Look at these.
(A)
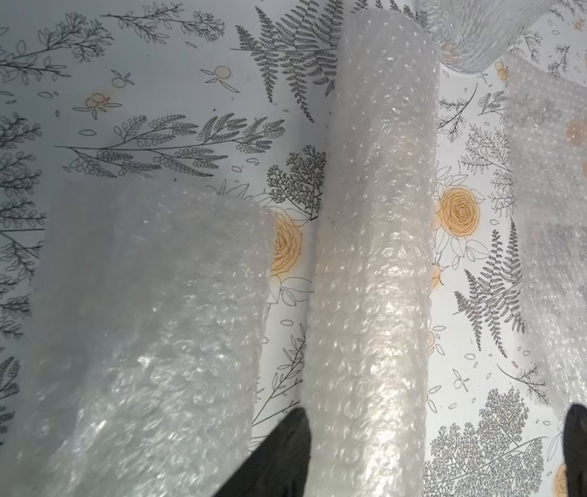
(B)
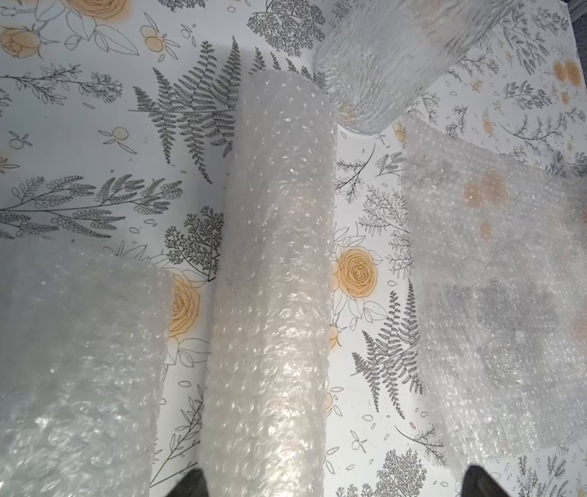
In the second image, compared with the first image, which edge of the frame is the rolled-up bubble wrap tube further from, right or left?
right
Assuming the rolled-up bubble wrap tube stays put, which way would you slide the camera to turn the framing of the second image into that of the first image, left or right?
left
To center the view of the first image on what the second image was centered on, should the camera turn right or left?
right
